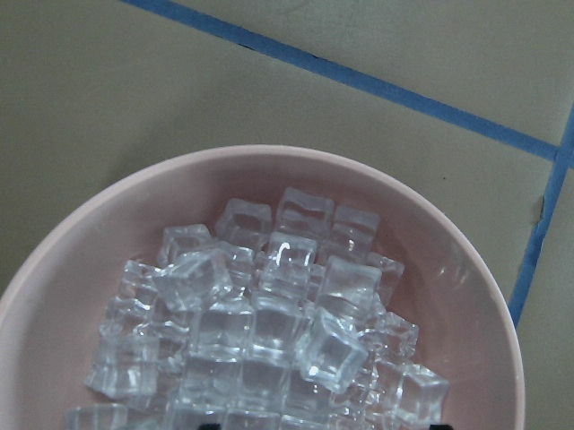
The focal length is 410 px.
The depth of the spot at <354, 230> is 8 in.
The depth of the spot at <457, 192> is 10 in.
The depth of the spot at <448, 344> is 8 in.
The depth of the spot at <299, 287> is 7 in.
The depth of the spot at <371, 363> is 8 in.
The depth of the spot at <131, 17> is 9 in.
